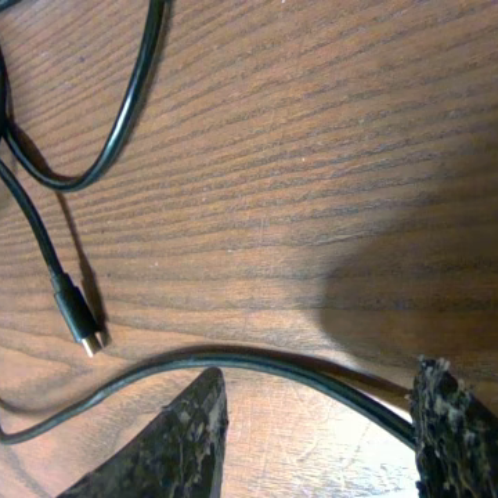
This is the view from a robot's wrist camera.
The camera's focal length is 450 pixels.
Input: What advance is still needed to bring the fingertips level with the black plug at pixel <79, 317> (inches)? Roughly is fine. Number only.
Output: 3
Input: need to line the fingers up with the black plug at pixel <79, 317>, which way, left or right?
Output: left
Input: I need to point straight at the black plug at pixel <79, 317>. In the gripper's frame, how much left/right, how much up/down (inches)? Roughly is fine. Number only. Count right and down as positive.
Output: -3, 1
